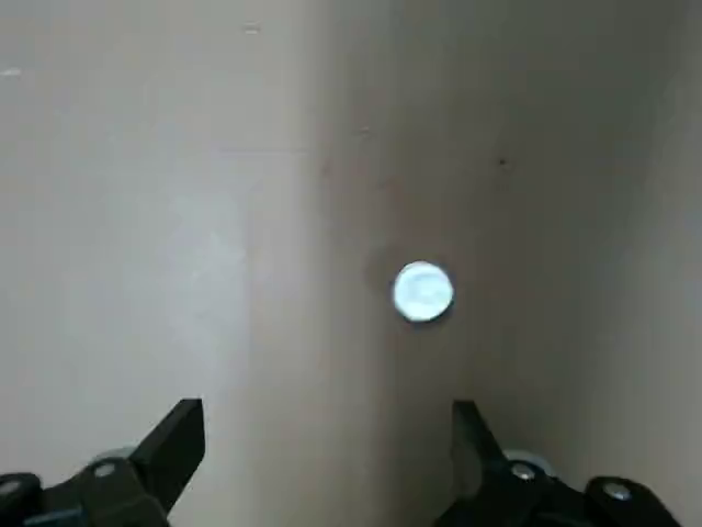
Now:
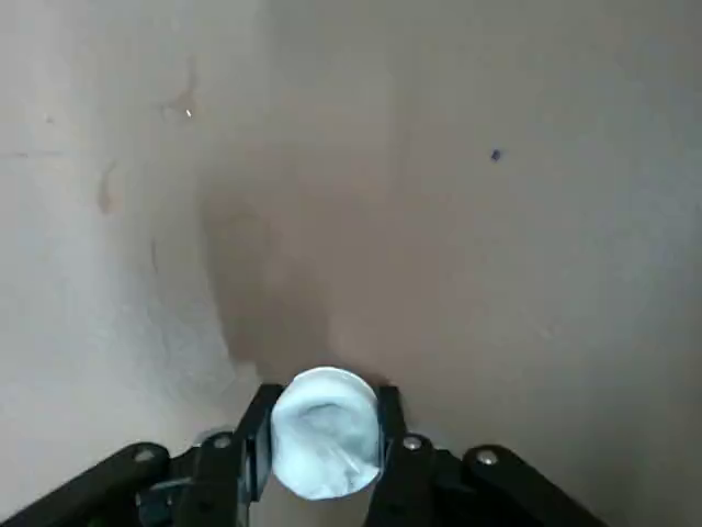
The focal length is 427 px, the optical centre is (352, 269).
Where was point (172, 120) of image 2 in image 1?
[358, 138]
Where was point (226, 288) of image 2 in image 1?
[372, 218]
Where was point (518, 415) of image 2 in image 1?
[505, 290]
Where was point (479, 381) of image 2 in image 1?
[488, 271]
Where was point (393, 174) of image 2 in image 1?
[455, 168]
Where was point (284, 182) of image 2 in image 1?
[405, 169]
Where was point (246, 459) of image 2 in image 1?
on the gripper
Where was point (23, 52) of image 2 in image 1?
[297, 105]
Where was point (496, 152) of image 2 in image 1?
[502, 160]
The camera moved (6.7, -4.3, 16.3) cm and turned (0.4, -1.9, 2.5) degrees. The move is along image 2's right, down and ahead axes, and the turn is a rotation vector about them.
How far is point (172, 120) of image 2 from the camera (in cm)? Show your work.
In image 1: (358, 138)
Lens distortion: small
Corrected for the turn = (358, 138) rotated by (-0.4, 1.9, -2.5) degrees = (366, 141)
Shift in x = 366 - 172 = 194 px
Pixels from centre = 366 - 352 = 14 px
Depth = (focal length · move right - pixels from centre · move ahead) / shift = (427 · 6.7 - 14 · 16.3) / 194 = (2860.9 - 228.2) / 194 = 2632.7 / 194 = 13.6 cm
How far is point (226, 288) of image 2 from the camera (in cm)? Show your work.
In image 1: (372, 218)
Lens distortion: small
Corrected for the turn = (372, 218) rotated by (-0.4, 1.9, -2.5) degrees = (384, 220)
Shift in x = 384 - 226 = 158 px
Pixels from centre = 384 - 352 = 32 px
Depth = (focal length · move right - pixels from centre · move ahead) / shift = (427 · 6.7 - 32 · 16.3) / 158 = (2860.9 - 521.6) / 158 = 2339.3 / 158 = 14.8 cm
